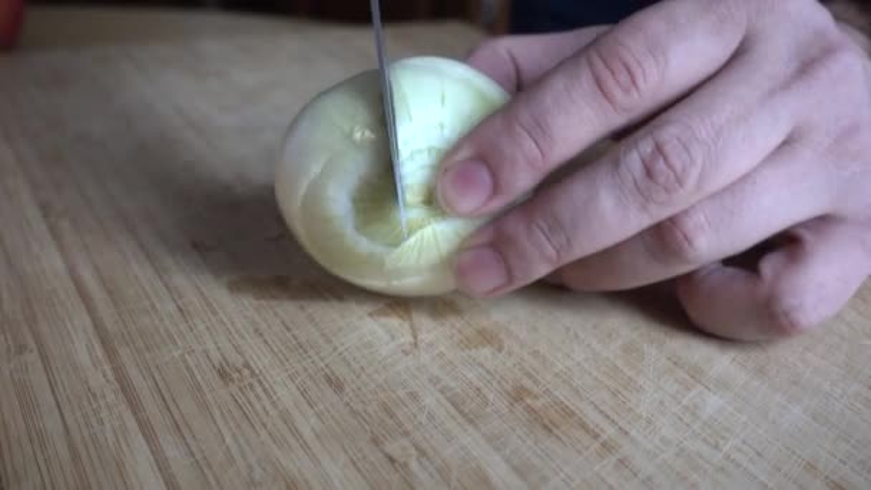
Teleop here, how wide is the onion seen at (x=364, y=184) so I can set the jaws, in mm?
62 millimetres
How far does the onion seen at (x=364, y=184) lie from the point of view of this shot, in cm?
28.2 centimetres
